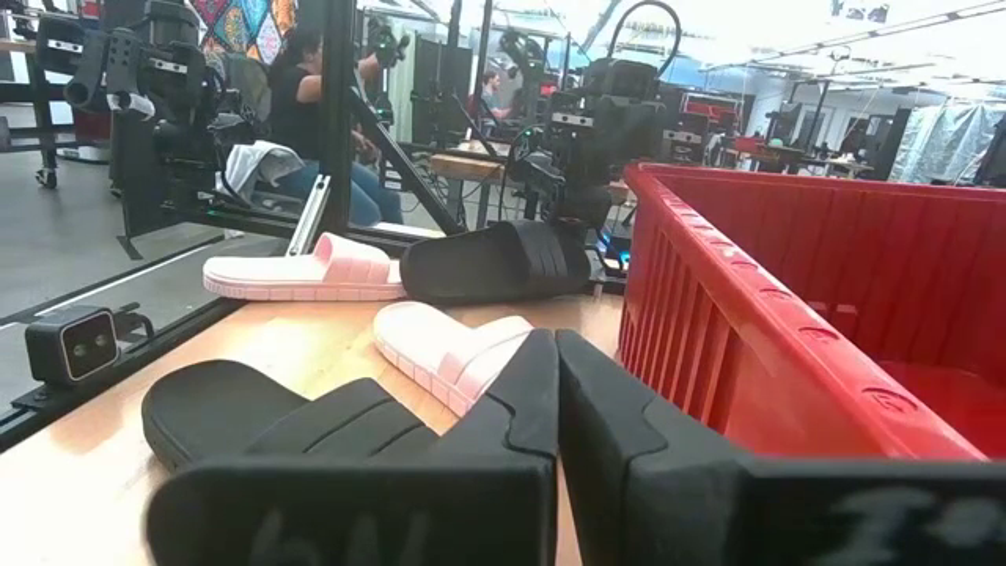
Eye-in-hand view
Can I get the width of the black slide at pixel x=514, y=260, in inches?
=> About 3.8 inches.
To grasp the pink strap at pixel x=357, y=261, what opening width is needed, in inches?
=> About 2.0 inches.
